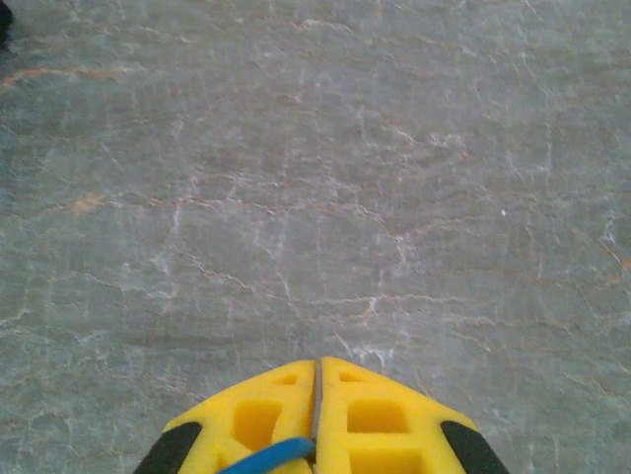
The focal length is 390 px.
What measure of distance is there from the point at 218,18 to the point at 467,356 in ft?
0.981

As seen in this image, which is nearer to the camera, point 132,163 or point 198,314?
point 198,314

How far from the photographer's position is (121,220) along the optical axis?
0.811 feet

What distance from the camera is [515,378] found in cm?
23.2

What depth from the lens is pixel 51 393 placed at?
0.218 metres

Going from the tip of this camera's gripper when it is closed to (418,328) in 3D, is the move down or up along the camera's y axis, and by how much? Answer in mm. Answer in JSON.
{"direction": "down", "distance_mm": 23}

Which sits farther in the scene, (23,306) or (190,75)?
(190,75)

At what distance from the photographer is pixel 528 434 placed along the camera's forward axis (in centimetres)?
22.4

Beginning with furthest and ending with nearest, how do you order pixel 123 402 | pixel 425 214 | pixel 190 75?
pixel 190 75 → pixel 425 214 → pixel 123 402

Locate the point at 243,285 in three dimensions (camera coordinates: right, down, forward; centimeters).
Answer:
(-4.7, 3.2, 24.0)

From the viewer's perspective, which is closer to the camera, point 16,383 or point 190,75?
point 16,383

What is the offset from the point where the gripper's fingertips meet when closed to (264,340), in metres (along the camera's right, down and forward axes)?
(-0.033, 0.029, 0.138)

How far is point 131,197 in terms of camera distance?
0.252m

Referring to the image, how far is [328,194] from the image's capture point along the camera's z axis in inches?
10.18

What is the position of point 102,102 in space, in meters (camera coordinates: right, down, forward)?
(-0.153, -0.093, 0.270)

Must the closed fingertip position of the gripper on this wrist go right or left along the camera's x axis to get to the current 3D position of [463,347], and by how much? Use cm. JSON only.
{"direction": "right", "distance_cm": 8.8}

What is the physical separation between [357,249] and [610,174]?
0.192 metres

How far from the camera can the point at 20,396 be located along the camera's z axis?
217 millimetres

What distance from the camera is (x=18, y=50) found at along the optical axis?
0.910ft

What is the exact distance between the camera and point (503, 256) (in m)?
0.252

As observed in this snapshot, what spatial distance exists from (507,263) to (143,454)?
0.247m

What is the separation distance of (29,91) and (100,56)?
5.4 cm

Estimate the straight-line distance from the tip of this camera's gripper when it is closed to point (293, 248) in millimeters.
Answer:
157

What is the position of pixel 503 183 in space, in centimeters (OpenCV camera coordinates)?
(12.8, -3.5, 26.7)

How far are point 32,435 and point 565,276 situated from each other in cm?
33.4

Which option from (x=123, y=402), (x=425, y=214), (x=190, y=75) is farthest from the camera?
(x=190, y=75)

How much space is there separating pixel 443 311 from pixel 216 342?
140 millimetres
